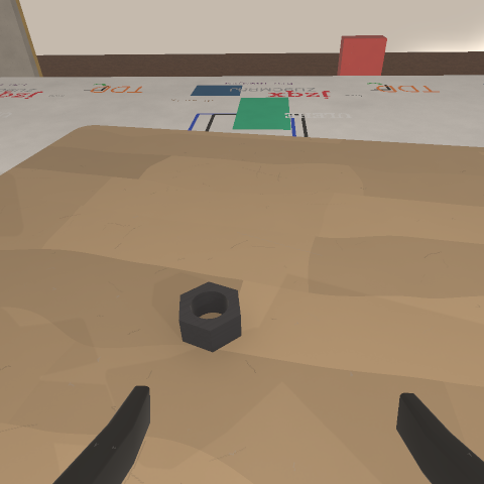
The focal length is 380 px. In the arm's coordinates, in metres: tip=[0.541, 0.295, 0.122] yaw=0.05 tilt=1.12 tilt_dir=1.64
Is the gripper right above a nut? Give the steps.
Nut: pixel (210, 329)
Where the gripper would land if lowered straight down: (272, 456)
Error right in the picture ≈ -0.023 m
Error up in the picture ≈ 0.043 m
Picture right, in the arm's axes = (cos(yaw), sin(yaw)) = (cos(0.05), sin(0.05)) = (0.999, 0.050)
Picture up, in the arm's axes = (-sin(yaw), cos(yaw)) = (-0.050, 0.999)
Move = error right * picture right + error up * picture up = -0.023 * (0.999, 0.050) + 0.043 * (-0.050, 0.999) = (-0.025, 0.042) m
New position = tip + move = (0.541, 0.295) + (-0.025, 0.042) = (0.516, 0.337) m
Length of the move = sqrt((-0.025)^2 + 0.042^2) = 0.049 m
Lined up (within 0.02 m)? 0.049 >= 0.02, so no
